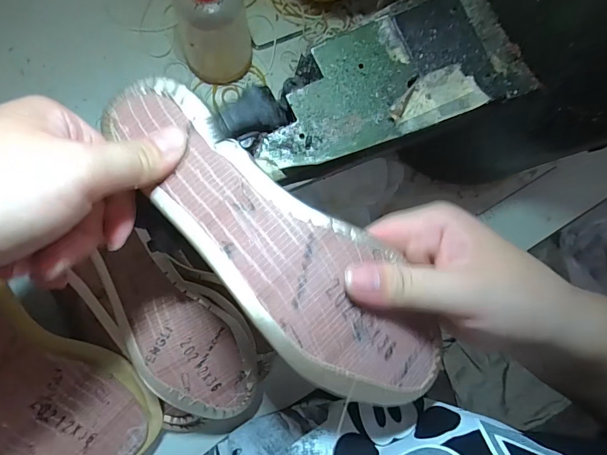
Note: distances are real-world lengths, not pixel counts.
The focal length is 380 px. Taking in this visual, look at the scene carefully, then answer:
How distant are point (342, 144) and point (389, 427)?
184 mm

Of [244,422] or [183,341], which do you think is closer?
[183,341]

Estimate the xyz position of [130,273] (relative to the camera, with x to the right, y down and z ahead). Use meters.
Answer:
(-0.133, 0.036, 0.295)

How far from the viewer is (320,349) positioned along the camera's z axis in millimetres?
183

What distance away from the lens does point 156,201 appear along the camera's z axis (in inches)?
7.37

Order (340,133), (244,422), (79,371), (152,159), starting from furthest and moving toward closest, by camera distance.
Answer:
(244,422) > (79,371) > (340,133) > (152,159)

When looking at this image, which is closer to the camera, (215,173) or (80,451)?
(215,173)

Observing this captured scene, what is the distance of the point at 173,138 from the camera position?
0.19 metres

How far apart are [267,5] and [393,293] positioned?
350 mm

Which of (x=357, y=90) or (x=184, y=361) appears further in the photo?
(x=184, y=361)

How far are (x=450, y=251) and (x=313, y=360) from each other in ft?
0.28

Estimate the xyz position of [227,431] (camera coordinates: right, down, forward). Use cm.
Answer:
(-7.2, 19.2, 36.0)

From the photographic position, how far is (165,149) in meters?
0.18

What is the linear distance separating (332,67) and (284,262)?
11.4 centimetres

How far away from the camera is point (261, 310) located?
17.9 cm

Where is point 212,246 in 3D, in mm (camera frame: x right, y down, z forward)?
(-44, 9, 184)

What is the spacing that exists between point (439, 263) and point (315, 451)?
0.14m

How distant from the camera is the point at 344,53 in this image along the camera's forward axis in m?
0.22

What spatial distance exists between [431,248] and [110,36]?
36.5cm

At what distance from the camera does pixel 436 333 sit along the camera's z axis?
0.720 ft

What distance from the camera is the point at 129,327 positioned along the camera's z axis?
0.29 meters

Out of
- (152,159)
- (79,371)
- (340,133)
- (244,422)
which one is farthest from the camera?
(244,422)

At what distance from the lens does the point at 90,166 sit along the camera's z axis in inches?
5.68
